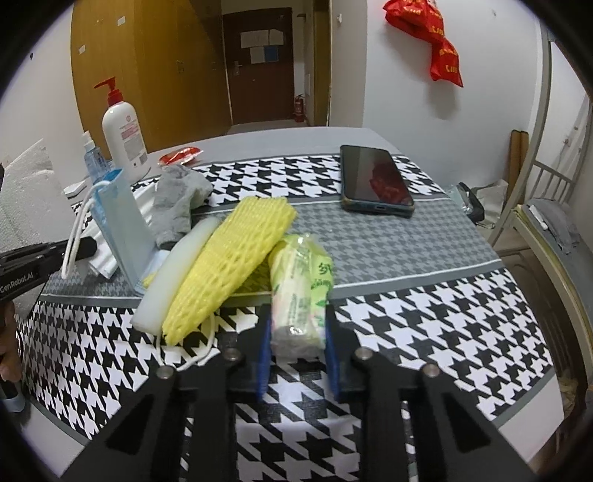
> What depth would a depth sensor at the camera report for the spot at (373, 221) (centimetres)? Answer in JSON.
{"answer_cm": 20.6}
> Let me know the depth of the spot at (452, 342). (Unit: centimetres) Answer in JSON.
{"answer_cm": 11.8}
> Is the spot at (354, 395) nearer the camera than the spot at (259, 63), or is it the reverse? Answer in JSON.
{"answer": "spot at (354, 395)"}
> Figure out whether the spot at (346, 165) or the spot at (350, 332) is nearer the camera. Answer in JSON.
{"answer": "spot at (350, 332)"}
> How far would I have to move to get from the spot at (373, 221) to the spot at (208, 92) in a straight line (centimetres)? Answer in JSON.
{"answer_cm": 283.2}
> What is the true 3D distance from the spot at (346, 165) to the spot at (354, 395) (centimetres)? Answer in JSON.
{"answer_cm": 25.7}
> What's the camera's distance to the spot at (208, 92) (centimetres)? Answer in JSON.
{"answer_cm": 203.6}
